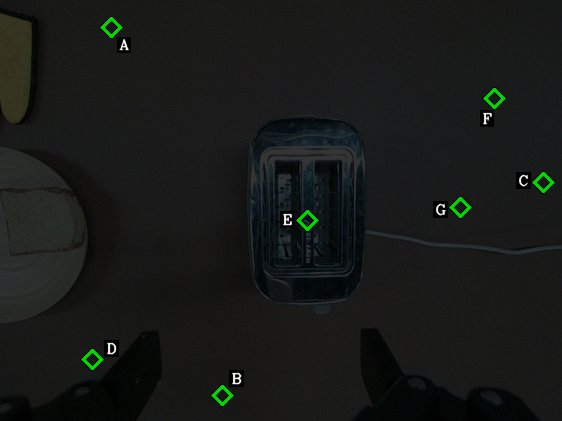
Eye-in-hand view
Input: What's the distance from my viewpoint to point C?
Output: 63.2 centimetres
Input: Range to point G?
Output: 63.1 centimetres
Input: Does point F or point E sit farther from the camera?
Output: point F
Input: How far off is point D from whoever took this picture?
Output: 63.4 centimetres
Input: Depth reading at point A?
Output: 58.6 centimetres
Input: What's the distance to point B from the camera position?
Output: 64.7 centimetres
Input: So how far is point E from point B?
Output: 42.3 centimetres
